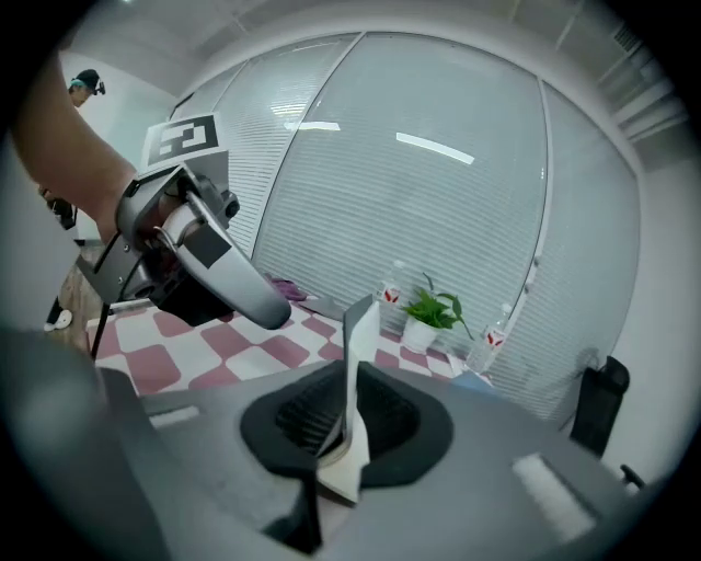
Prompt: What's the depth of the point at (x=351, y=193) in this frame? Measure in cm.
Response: 56.7

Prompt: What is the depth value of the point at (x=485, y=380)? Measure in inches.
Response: 14.2

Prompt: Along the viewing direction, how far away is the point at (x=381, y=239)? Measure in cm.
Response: 56.1

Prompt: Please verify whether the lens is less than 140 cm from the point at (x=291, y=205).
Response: Yes.

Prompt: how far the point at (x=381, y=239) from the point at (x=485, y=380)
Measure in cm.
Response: 56.0

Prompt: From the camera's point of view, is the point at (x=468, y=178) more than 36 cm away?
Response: Yes.

